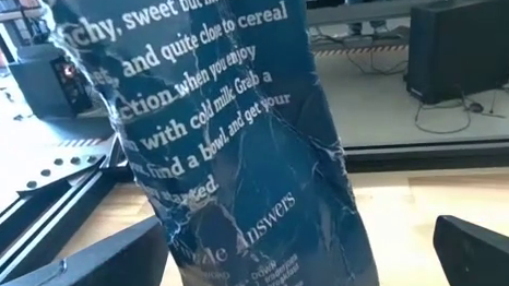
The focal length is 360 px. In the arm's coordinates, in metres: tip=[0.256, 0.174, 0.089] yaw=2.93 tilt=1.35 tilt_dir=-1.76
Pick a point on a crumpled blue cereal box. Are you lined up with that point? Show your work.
Crumpled blue cereal box: pixel (248, 165)
Going straight down, the gripper lands at: (304, 230)
Gap right in the image ≈ -0.012 m
Gap up in the image ≈ -0.014 m, ignoring height (the point only appears above the landing spot because of the viewpoint)
Image right, in the arm's axes = (cos(yaw), sin(yaw)) = (cos(2.93), sin(2.93)) = (-0.978, 0.210)
Image up, in the arm's axes = (-sin(yaw), cos(yaw)) = (-0.210, -0.978)
Move = gap right · image right + gap up · image up = -0.012 · (-0.978, 0.210) + (-0.014) · (-0.210, -0.978) = (0.015, 0.011) m
Target = tip + move = (0.256, 0.174) + (0.015, 0.011) = (0.271, 0.185) m
Distance to move = √(0.015² + 0.011²) = 0.019 m
Lined up (within 0.02 m)? 0.019 < 0.02, so yes
